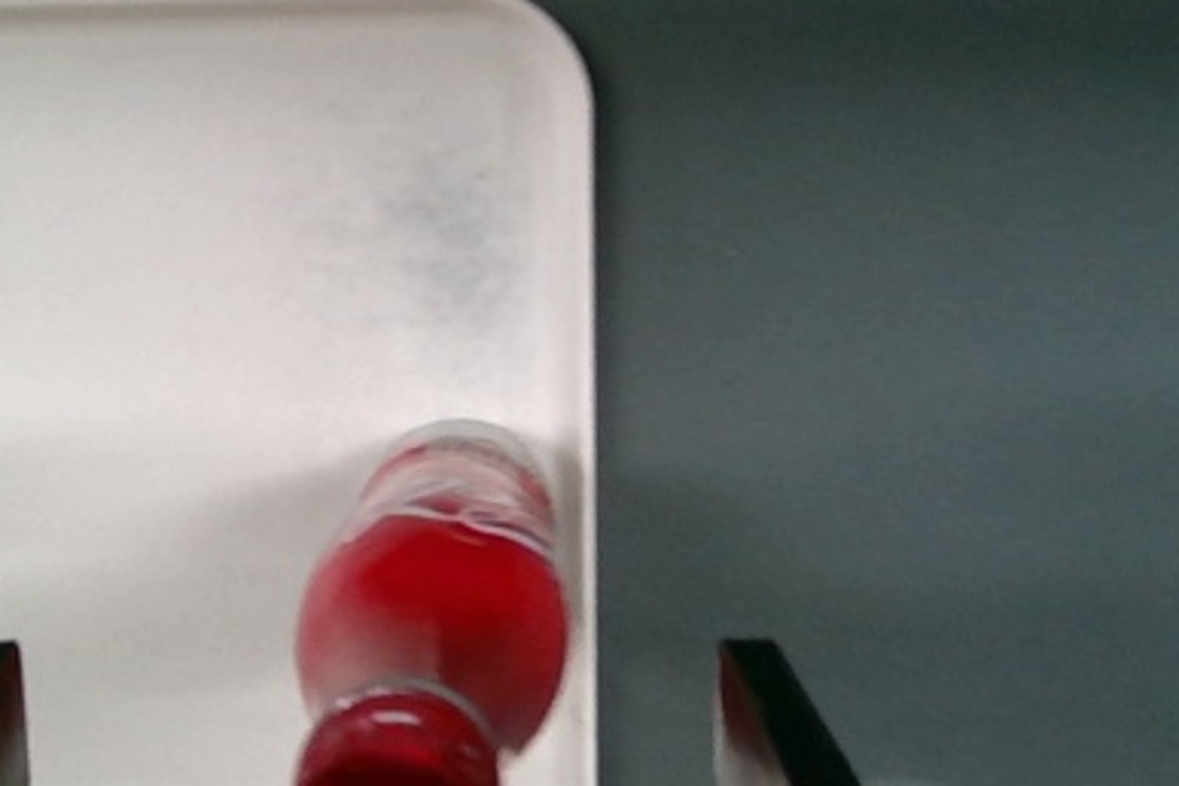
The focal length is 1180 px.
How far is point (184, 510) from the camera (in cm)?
32.2
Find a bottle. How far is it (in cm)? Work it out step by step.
Pixel: (434, 607)
Opposite edges: (301, 676), (556, 688)
Apparent size = √((556 − 301)² + (688 − 676)²) = 255 px
Physical size ≈ 4.8 cm
Distance from the camera = focal length × physical size / apparent size = 1180 × 4.8 / 255 = 22.2 cm
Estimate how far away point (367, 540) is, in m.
0.237
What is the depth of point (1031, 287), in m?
0.317
